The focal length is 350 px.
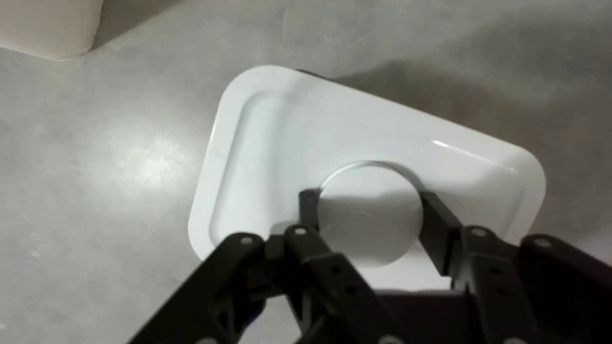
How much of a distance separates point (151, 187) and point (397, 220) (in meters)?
0.270

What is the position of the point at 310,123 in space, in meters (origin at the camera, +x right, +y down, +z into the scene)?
(0.002, -0.025, 0.169)

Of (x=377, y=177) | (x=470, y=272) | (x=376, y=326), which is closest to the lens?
(x=376, y=326)

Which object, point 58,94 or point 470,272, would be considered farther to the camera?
point 58,94

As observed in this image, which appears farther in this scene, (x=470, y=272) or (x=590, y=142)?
(x=590, y=142)

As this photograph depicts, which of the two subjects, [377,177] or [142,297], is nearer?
[377,177]

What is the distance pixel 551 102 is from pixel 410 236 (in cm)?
26.6

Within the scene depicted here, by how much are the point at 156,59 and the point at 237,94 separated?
0.697 ft

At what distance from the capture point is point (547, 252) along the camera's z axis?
112 mm

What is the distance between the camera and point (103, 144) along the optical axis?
1.127ft

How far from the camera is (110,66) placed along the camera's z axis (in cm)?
33.3

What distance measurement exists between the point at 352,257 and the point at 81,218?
31.1 centimetres

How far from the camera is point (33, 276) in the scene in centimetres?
36.2

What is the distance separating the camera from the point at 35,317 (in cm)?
36.8

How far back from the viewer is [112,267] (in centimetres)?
36.0

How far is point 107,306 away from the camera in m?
0.366

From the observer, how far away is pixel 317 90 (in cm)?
16.4

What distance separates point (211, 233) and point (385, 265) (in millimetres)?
91

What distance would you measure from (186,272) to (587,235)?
406mm

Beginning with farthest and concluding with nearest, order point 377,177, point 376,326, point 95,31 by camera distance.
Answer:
point 95,31, point 377,177, point 376,326

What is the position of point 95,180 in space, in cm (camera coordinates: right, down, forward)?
(-21.0, 0.7, 34.8)

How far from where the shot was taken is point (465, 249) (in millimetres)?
113

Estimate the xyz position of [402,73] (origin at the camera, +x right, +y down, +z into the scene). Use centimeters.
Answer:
(9.0, -9.4, 33.1)
